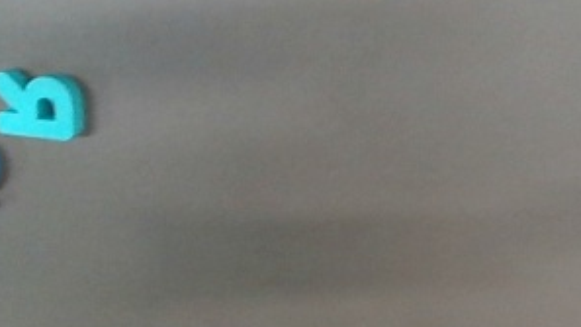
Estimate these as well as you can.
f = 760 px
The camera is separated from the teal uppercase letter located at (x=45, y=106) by 11.9 inches.
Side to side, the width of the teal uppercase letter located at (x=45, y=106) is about 1.3 inches.
